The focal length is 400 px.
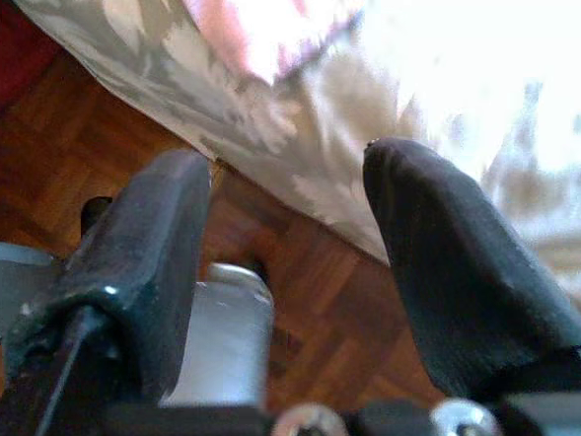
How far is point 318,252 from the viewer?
67.2 cm

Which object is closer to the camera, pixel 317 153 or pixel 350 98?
pixel 350 98

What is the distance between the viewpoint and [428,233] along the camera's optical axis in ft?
0.231

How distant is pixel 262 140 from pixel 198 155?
23.3cm

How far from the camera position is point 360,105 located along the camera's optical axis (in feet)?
0.797

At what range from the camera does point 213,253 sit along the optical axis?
0.666 metres

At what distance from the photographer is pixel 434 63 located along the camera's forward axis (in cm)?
22.8

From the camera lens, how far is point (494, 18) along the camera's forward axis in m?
0.226

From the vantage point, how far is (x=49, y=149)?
65.3cm

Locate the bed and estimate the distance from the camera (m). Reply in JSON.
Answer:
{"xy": [266, 150], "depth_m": 0.338}

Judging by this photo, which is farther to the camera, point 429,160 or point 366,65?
point 366,65

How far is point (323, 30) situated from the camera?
213mm

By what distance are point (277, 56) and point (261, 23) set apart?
19 mm

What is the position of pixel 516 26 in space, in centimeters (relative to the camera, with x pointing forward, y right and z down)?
(22.8, 13.1, -11.2)

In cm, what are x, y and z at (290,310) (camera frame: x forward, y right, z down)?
(67.6, -0.1, 15.8)

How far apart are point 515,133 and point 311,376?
56.0 cm

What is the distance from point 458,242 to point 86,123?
0.714 metres
